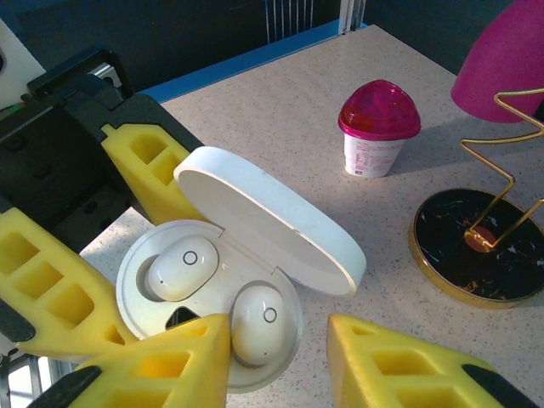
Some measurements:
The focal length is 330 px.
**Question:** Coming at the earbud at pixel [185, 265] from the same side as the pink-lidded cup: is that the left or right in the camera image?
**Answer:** right

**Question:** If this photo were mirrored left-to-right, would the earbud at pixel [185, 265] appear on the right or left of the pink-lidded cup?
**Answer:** right

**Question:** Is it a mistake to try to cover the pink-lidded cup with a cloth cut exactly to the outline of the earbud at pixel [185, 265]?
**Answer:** yes

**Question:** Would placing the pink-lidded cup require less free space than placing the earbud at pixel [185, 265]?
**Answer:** no

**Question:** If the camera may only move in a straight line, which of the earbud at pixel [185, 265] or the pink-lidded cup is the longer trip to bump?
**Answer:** the pink-lidded cup

